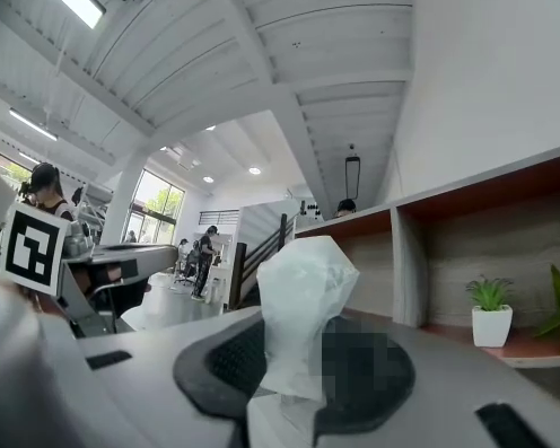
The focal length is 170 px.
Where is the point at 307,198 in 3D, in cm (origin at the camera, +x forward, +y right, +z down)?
(754.1, 123.4, -117.8)

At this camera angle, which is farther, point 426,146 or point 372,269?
point 426,146

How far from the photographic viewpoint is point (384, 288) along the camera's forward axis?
337 millimetres

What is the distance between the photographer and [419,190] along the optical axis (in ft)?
3.777

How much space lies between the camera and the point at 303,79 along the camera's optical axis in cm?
118.3

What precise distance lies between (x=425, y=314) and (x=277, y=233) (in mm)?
4616

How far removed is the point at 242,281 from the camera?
3.216 meters

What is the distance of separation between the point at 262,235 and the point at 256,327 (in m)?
4.076

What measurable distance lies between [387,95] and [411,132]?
1.578 ft

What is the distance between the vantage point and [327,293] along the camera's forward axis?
0.087 meters

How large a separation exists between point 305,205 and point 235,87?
6.449 meters

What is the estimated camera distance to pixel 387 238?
0.359m

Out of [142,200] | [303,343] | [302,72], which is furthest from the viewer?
[142,200]

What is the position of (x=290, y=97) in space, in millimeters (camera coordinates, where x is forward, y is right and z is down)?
(1387, 78, -1187)

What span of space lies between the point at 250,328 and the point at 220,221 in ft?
23.634

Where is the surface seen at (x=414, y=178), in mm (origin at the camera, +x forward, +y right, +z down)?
(1225, 1194, -412)

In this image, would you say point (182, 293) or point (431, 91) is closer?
point (431, 91)

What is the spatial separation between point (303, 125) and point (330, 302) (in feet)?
6.607

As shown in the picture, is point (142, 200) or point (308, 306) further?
point (142, 200)

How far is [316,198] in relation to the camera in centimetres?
348.2

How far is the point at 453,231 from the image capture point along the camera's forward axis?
0.228 meters

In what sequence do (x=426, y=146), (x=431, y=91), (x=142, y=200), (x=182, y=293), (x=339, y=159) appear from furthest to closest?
(x=142, y=200) > (x=182, y=293) > (x=339, y=159) > (x=426, y=146) > (x=431, y=91)

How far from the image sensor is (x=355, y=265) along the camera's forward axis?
17.02 inches
